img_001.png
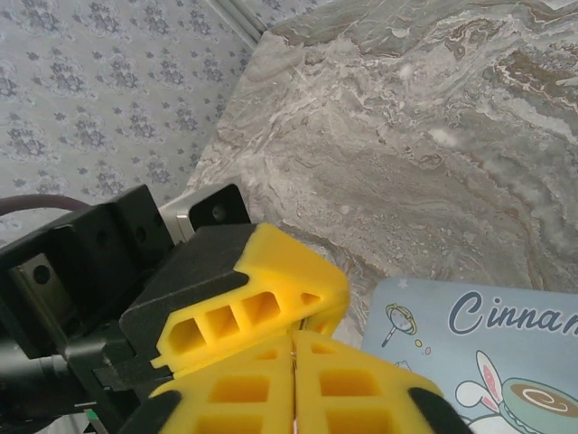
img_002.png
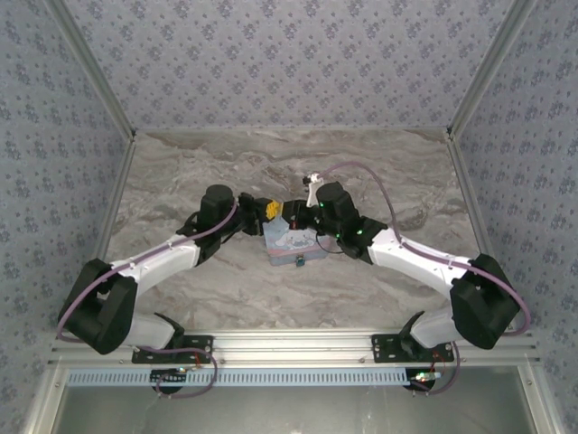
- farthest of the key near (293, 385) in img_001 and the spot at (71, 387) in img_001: spot at (71, 387) in img_001
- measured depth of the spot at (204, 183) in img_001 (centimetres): 57.2
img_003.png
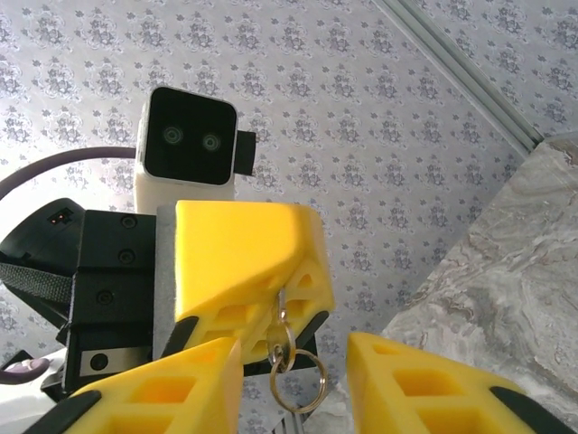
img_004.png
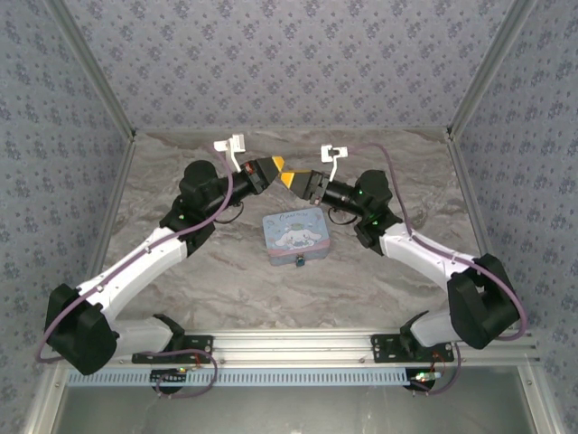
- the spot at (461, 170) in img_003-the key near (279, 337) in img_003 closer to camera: key near (279, 337) in img_003
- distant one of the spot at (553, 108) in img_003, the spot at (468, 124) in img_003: spot at (468, 124) in img_003
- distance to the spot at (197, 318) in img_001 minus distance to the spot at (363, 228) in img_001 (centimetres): -23.4
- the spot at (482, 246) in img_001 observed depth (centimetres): 25.9
